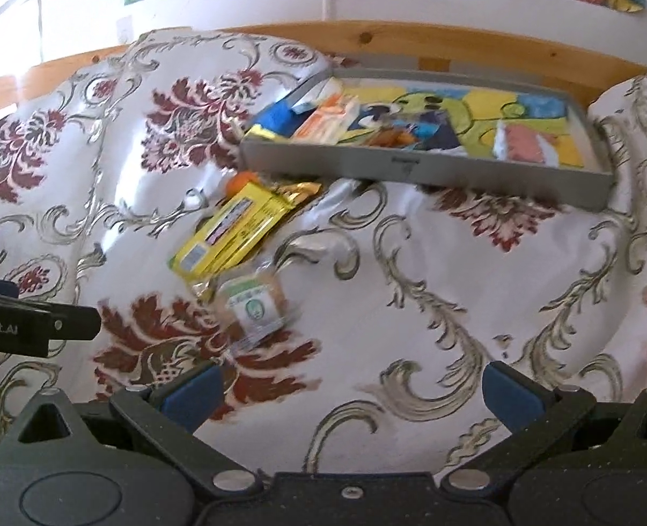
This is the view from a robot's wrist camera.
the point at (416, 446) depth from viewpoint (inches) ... 7.2
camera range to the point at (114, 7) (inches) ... 30.3
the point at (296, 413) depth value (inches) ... 7.8
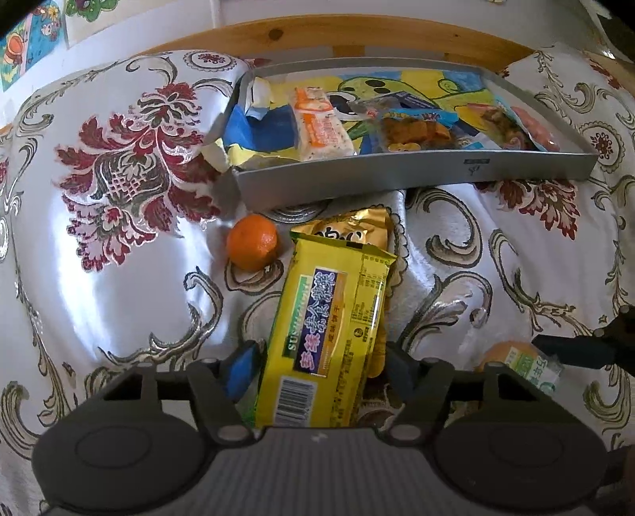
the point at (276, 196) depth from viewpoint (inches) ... 7.5
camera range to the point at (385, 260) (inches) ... 6.1
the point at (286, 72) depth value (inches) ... 12.6
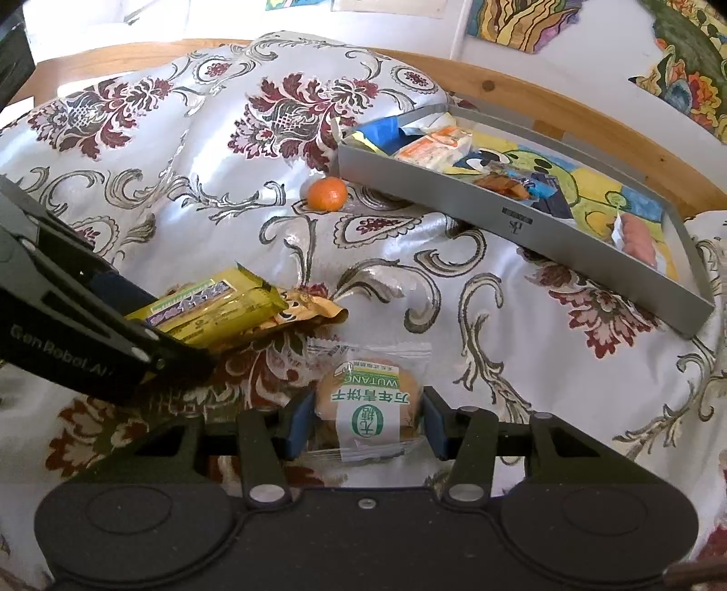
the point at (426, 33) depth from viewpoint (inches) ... 18.2
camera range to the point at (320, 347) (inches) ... 7.4
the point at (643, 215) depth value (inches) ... 12.2
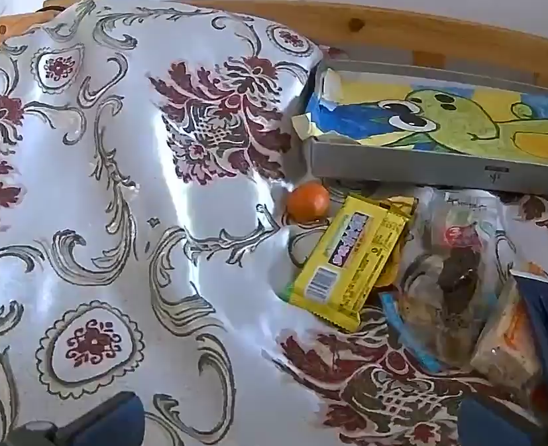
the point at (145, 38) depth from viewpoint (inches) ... 19.7
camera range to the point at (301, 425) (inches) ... 9.1
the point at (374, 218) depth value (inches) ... 14.7
